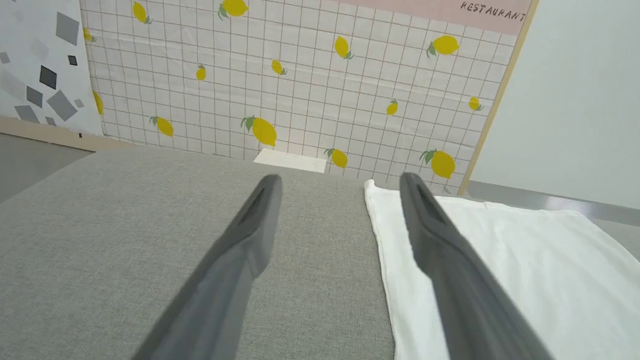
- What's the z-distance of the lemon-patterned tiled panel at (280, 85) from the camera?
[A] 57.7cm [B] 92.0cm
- [B] 92.0cm
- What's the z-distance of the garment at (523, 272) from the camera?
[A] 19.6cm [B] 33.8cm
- [B] 33.8cm
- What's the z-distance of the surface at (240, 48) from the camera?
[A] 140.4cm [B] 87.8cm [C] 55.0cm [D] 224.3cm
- [B] 87.8cm
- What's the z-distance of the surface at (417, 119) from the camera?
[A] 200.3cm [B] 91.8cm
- [B] 91.8cm
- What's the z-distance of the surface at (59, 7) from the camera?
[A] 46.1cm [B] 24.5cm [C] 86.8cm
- [C] 86.8cm
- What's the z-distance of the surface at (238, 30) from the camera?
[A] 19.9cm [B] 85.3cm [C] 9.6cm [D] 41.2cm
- [B] 85.3cm
